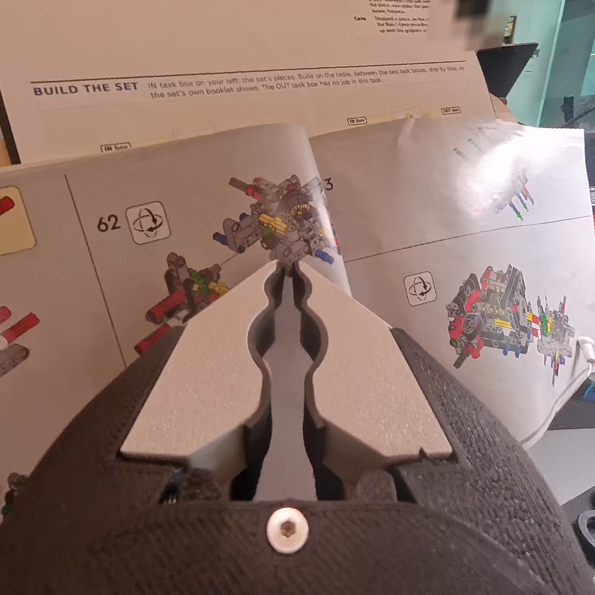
How far off is pixel (522, 94) from the open instruction booklet at (164, 242)?
A) 301.0 cm
B) 566.9 cm
B
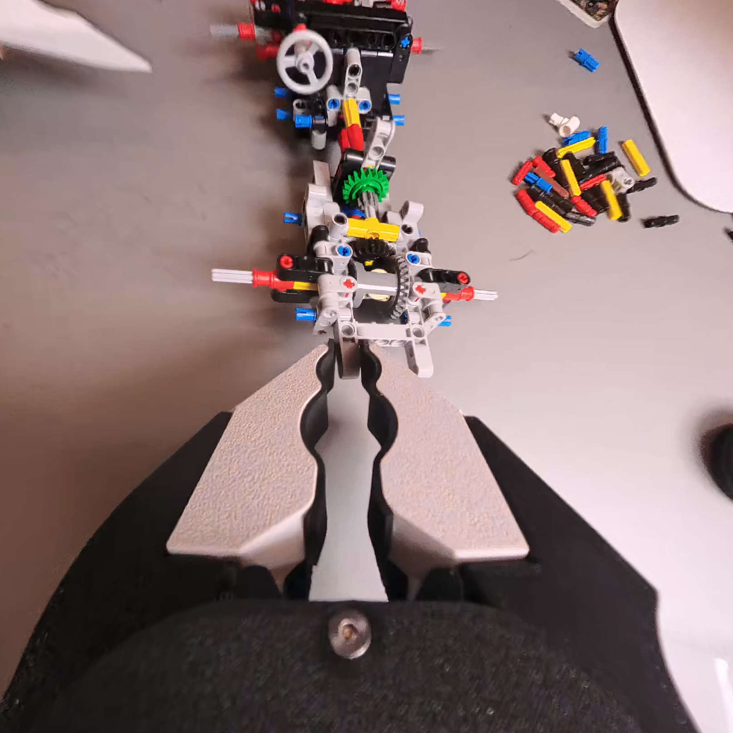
How far off is the long lego chassis at (354, 245) from pixel (513, 375)?
A) 21.6 cm
B) 10.3 cm
B
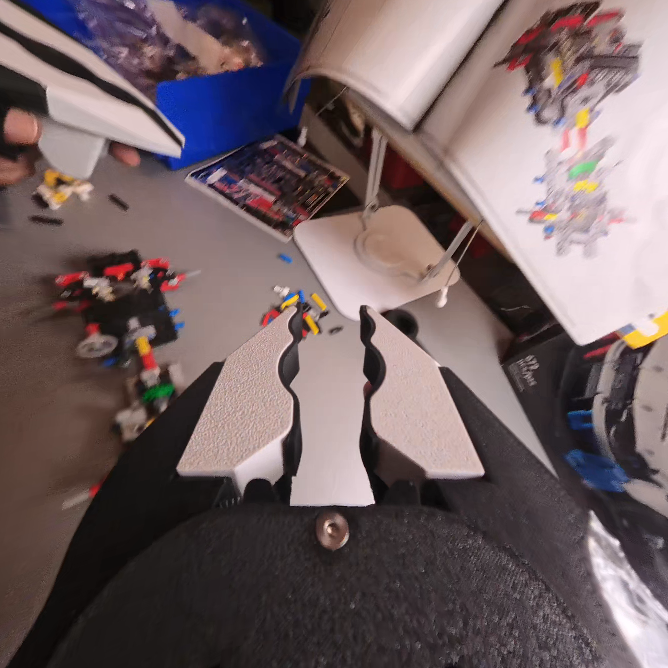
How far off is pixel (40, 564) from the part-built multicoloured brick chassis at (122, 318)?
A) 11.8 cm
B) 16.8 cm
B
